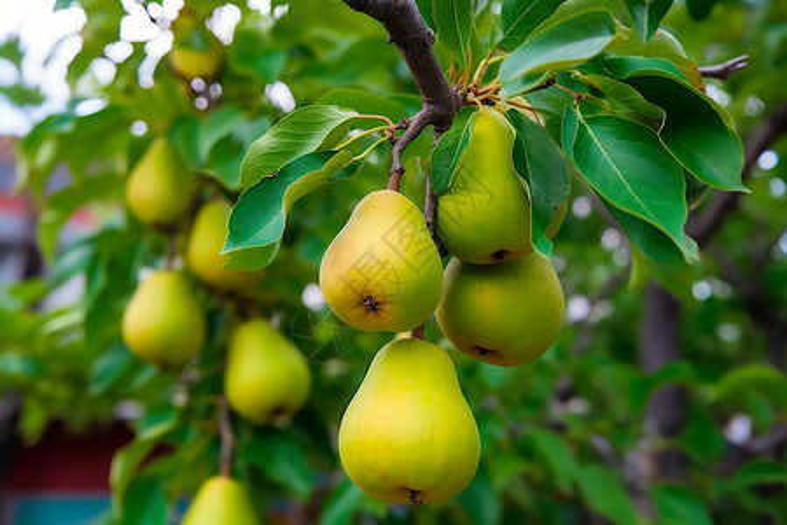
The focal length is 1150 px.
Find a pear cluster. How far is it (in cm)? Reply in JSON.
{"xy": [464, 305], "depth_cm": 61.2}
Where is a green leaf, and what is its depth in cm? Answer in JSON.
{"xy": [630, 170], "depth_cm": 56.3}
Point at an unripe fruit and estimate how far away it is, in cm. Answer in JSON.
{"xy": [502, 308], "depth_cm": 59.9}
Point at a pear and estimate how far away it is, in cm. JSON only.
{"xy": [410, 427], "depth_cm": 55.7}
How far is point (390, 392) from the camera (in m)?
0.576
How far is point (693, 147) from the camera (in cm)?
57.5
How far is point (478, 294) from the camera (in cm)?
60.6
